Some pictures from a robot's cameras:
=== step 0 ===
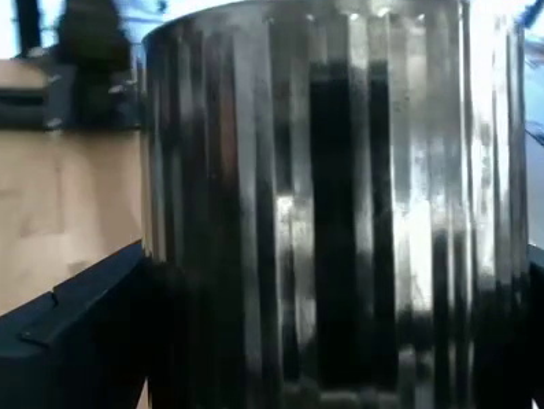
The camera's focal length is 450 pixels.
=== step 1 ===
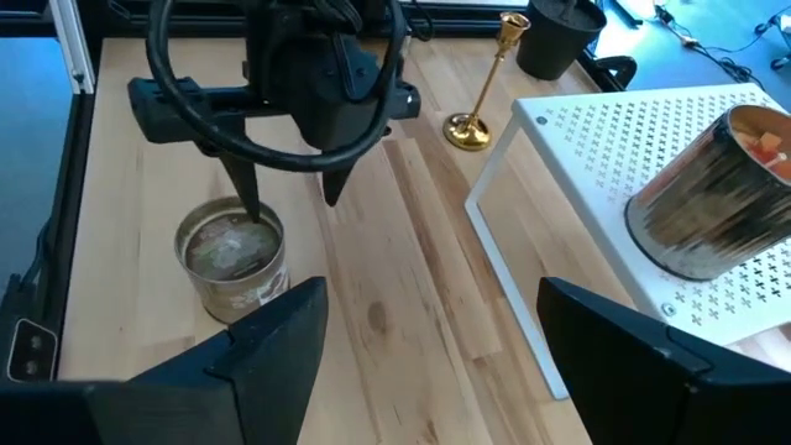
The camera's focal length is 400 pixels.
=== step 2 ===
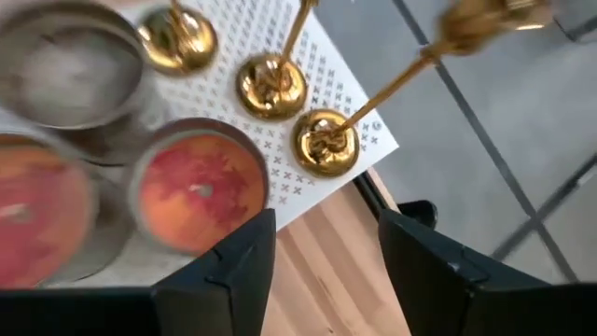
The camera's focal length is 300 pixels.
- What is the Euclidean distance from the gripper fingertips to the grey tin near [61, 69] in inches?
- About 6.8 inches.
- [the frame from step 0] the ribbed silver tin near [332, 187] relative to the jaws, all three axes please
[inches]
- 0.2 inches left, 1.2 inches up and 1.5 inches back.
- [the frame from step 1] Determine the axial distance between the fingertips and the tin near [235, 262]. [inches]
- About 7.0 inches.
